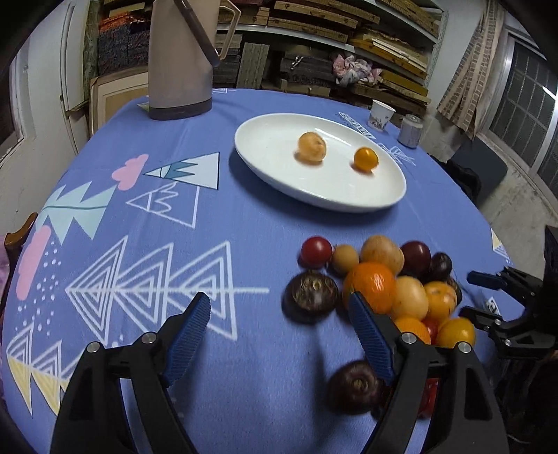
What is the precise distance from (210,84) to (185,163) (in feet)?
0.88

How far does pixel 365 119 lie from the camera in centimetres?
58.1

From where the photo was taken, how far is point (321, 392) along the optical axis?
0.402 ft

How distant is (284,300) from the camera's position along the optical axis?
0.17m

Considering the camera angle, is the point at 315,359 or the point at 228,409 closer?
the point at 228,409

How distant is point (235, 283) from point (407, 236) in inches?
8.73

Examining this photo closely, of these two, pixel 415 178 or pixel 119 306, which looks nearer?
pixel 119 306

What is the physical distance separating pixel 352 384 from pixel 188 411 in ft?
0.37

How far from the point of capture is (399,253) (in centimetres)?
17.5

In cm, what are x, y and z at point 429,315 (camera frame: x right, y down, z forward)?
(13.3, 6.9, 14.8)

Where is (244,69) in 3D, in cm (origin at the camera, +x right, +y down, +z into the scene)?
(-22.9, -108.0, 105.6)

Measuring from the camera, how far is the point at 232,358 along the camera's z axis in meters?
0.13

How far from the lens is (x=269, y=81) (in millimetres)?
1340

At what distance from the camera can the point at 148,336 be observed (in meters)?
0.07

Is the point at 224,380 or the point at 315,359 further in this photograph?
the point at 315,359

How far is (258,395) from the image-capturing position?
0.12 metres

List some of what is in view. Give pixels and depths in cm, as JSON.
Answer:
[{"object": "small jar", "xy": [411, 130], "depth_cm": 46.4}, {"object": "tall beige thermos", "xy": [179, 70], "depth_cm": 29.4}, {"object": "small orange fruit", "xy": [365, 159], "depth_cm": 29.2}, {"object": "paper cup", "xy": [381, 115], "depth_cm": 49.2}, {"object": "tan fruit", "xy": [311, 148], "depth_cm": 28.0}, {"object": "dark purple fruit", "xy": [310, 297], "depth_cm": 15.1}]

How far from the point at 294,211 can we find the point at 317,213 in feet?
0.09
